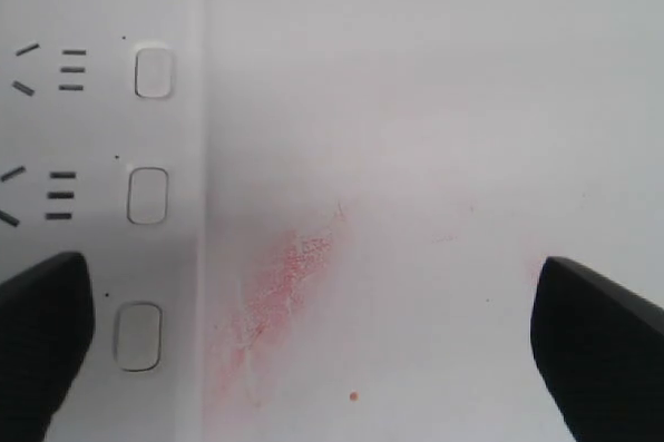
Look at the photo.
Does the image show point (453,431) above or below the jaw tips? below
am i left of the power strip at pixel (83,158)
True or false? false
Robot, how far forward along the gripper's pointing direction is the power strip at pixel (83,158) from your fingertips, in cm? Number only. 6.4
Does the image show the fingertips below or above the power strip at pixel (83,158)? below
